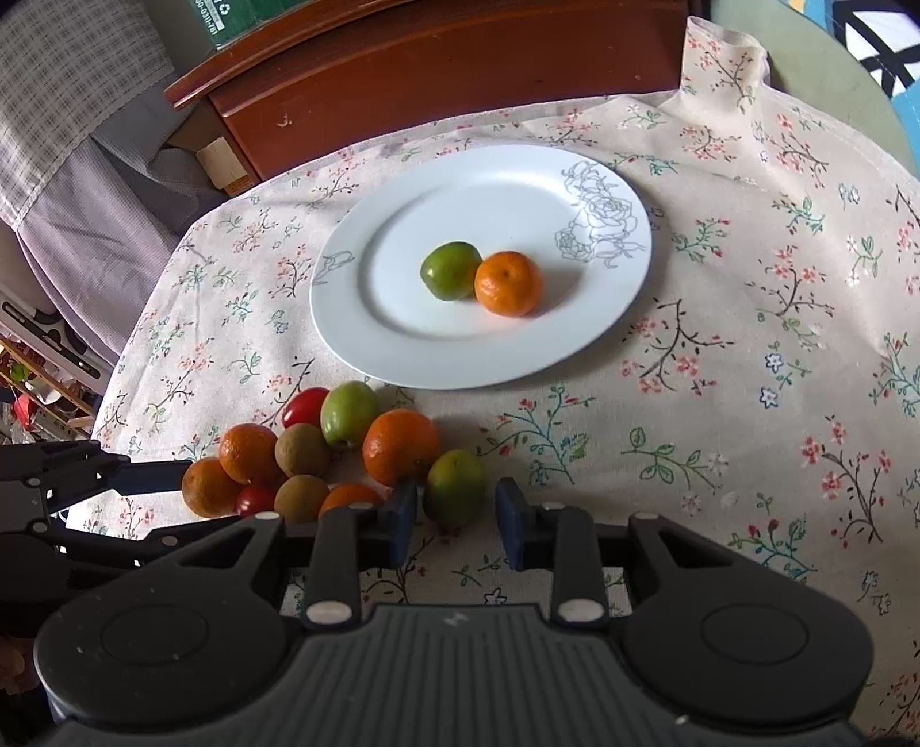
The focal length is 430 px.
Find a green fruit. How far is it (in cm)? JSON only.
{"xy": [452, 270], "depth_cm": 20.9}
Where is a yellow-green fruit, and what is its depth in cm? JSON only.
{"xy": [456, 486], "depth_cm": 15.7}
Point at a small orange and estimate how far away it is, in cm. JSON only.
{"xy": [508, 283], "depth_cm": 19.2}
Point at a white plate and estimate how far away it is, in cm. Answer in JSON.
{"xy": [374, 322], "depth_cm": 23.0}
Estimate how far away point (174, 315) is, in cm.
32.4
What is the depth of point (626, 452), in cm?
16.1
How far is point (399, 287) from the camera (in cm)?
24.4
